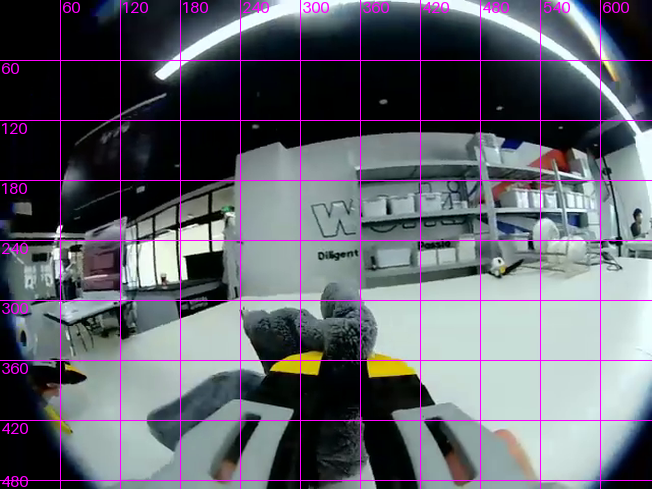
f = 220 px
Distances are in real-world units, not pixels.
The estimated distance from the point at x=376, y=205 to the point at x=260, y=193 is 1.59 metres.
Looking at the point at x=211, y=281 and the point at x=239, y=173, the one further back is the point at x=239, y=173.
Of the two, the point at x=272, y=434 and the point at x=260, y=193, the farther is the point at x=260, y=193.
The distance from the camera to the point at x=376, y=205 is 2.28 metres.
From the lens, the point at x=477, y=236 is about 2.35 metres away.
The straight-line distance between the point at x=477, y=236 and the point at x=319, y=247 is 2.09 metres.
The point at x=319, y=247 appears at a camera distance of 2.83 metres.
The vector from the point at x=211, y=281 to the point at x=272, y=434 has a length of 2.85 metres.
